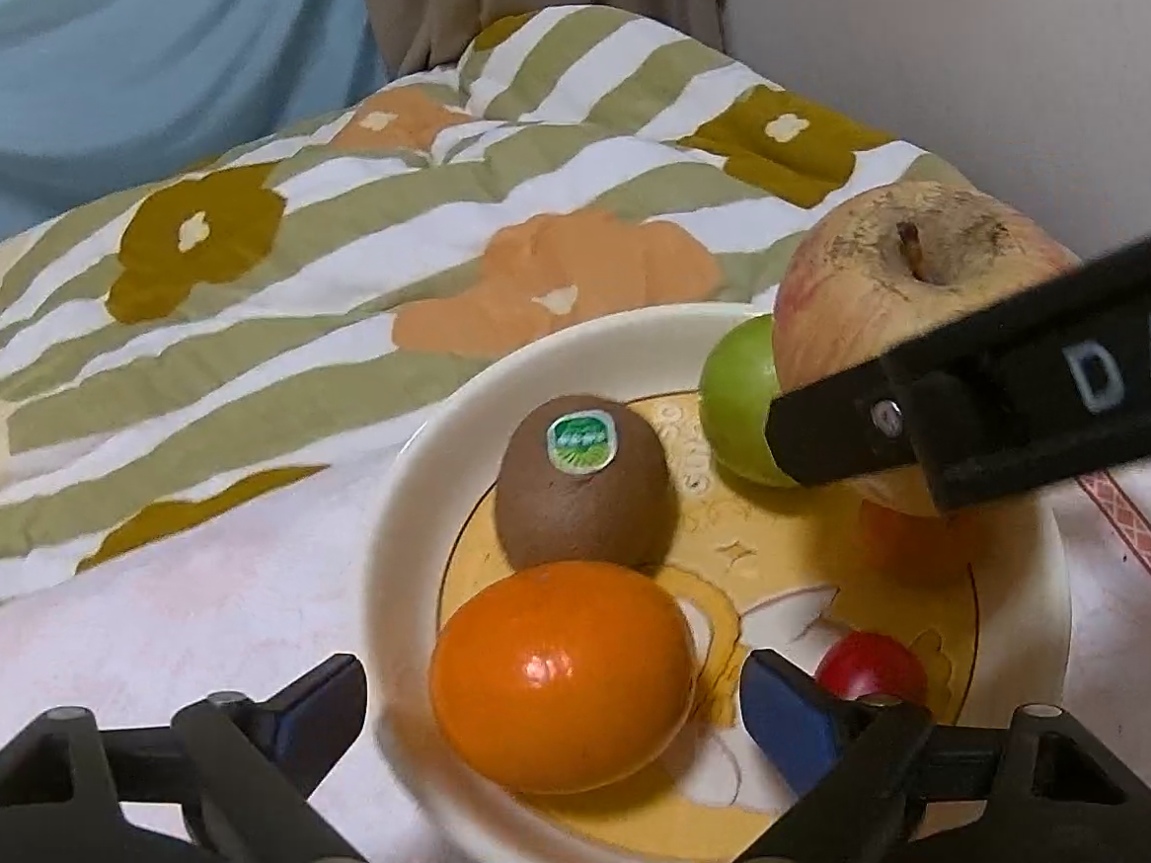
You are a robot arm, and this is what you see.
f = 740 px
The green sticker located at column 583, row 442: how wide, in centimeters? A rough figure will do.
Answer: 2 cm
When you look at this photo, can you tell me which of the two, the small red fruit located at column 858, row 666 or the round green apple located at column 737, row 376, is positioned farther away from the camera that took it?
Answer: the round green apple
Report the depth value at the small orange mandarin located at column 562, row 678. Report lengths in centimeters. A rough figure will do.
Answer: 12 cm
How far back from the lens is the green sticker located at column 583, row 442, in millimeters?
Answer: 204 mm
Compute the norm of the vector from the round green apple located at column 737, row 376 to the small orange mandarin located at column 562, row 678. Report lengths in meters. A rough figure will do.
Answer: 0.12 m
